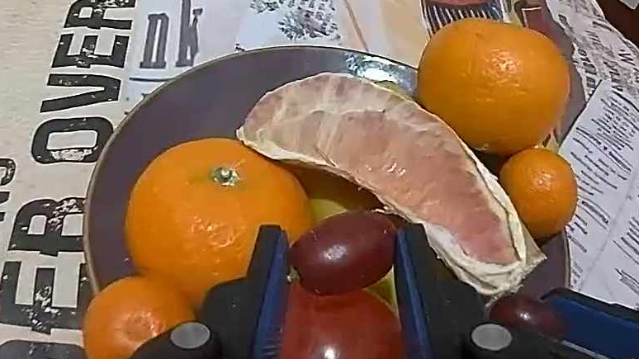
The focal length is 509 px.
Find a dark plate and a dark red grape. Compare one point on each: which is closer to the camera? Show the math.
Dark plate: at (173, 116), depth ~ 21.0 cm
Dark red grape: at (343, 252), depth ~ 11.3 cm
Comparison: 11.3 < 21.0
Answer: dark red grape
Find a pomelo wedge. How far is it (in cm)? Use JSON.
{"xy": [388, 165], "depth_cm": 15.7}
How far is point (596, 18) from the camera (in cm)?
36.6
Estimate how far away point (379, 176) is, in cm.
15.5
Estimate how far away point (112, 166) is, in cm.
18.1
